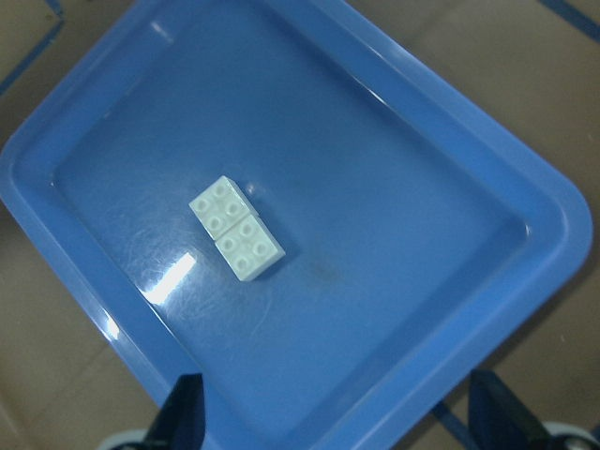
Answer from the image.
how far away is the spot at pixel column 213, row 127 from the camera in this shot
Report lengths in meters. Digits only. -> 0.321
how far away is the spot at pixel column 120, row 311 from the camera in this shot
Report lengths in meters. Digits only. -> 0.294
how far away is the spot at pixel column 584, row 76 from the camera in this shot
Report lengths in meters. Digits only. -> 0.272
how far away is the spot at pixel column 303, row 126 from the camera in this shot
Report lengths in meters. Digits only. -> 0.305
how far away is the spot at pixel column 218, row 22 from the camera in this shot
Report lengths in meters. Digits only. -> 0.332
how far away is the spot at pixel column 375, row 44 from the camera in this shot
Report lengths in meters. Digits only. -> 0.269
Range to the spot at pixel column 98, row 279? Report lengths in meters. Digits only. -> 0.305
